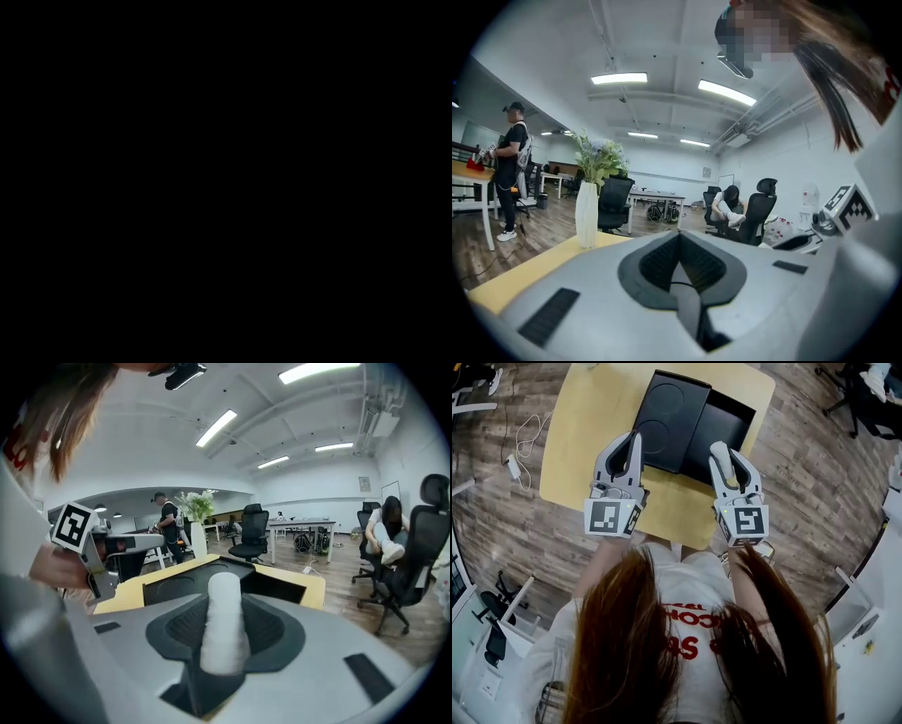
Input: Let me know whether pixel (266, 520) is farther from the camera than 2.1 ft.
(1) No (2) Yes
Output: 2
Input: For this image, determine the depth of pixel (262, 513).
(1) 5 ft (2) 3 ft (3) 20 ft (4) 10 ft
Output: 1
Input: Tell me whether pixel (289, 473) is closer to the camera than pixel (170, 591).
(1) Yes (2) No
Output: 2
Input: Which of pixel (260, 479) and pixel (161, 461) is at the front, depth-wise?
(1) pixel (161, 461) (2) pixel (260, 479)
Output: 1
Input: Is pixel (147, 580) at less than 0.97 ft from the camera?
(1) Yes (2) No
Output: 2
Input: Measure how far pixel (161, 461) and pixel (260, 479) are from each other.
(1) 9 ft (2) 14 ft (3) 40 ft (4) 24 ft
Output: 2
Input: Length of the straight line joining pixel (289, 473) and pixel (147, 580)?
(1) 11 ft (2) 18 ft
Output: 2
